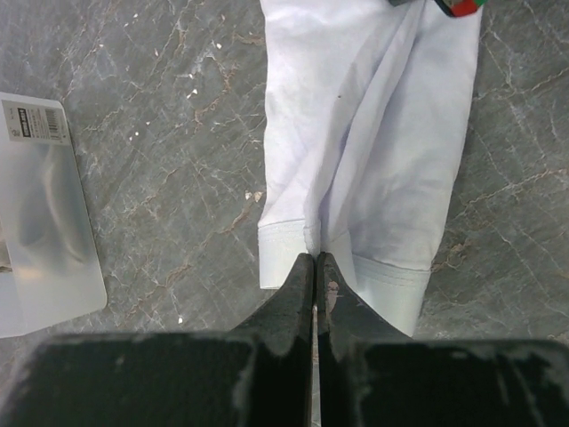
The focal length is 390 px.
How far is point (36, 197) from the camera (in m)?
0.271
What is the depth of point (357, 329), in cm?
7.8
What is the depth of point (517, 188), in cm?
16.0
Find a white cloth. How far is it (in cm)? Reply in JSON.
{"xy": [372, 61], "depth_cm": 17.0}
